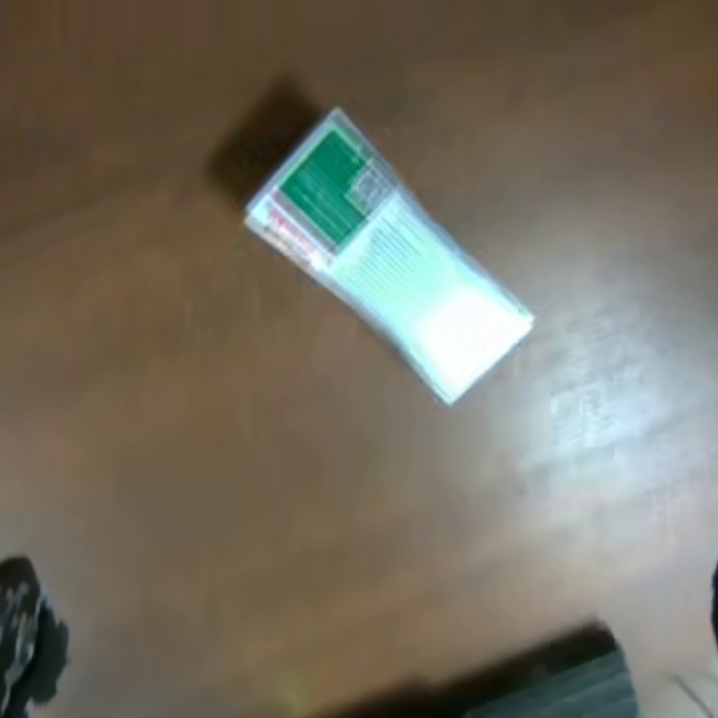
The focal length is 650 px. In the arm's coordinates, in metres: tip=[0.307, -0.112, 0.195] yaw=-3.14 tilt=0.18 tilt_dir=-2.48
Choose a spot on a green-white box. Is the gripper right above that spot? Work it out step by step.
Green-white box: at (389, 256)
Spot straight below the gripper: (291, 291)
Offset right in the picture ≈ 0.038 m
Offset up in the picture ≈ 0.020 m
Picture right, in the arm's axes = (cos(yaw), sin(yaw)) = (cos(-3.14), sin(-3.14)) = (-1.000, -0.002)
Picture up, in the arm's axes = (-sin(yaw), cos(yaw)) = (0.002, -1.000)
Move = offset right × picture right + offset up × picture up = 0.038 × (-1.000, -0.002) + 0.020 × (0.002, -1.000) = (-0.038, -0.020) m
Target = tip + move = (0.307, -0.112) + (-0.038, -0.020) = (0.269, -0.132) m
Distance to move = √((-0.038)² + (-0.020)²) = 0.043 m
Lined up (within 0.02 m)? 0.043 ≥ 0.02, so no
